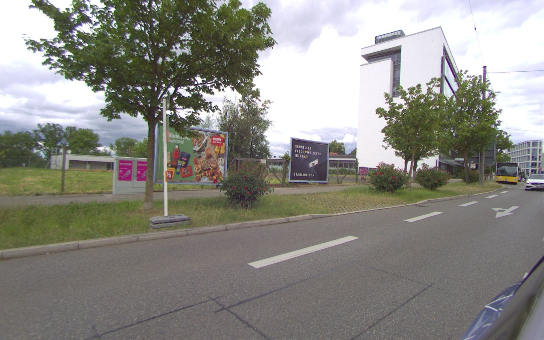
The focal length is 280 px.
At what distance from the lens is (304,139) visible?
62.2ft

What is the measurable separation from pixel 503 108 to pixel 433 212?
2153cm

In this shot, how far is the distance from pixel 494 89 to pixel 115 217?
28761 millimetres

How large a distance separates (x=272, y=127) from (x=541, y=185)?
115 ft

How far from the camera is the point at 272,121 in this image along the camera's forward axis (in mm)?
49369

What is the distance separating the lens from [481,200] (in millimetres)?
14374

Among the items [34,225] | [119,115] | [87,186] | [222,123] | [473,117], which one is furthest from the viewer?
[222,123]

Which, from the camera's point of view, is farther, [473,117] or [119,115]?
[473,117]

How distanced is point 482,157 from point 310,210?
2518cm

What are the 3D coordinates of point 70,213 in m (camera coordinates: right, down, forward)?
(-4.94, 1.13, 7.04)

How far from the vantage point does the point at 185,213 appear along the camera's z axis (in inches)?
286

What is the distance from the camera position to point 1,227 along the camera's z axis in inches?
231

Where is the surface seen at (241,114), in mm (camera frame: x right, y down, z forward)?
(-3922, -7276, 40988)

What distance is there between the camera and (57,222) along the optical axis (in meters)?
6.30

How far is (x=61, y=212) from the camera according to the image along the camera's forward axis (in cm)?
717

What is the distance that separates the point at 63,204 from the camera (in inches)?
330

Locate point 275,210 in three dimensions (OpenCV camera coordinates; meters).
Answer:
(0.23, 1.28, 8.50)

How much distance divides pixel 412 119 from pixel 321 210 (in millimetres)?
10803

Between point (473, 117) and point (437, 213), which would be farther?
point (473, 117)

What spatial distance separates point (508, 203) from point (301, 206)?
1086 centimetres

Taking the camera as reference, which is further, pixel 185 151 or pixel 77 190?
pixel 185 151

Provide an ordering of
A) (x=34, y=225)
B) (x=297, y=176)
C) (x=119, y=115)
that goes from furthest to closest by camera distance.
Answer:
(x=297, y=176)
(x=119, y=115)
(x=34, y=225)

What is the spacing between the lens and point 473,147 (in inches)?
1014
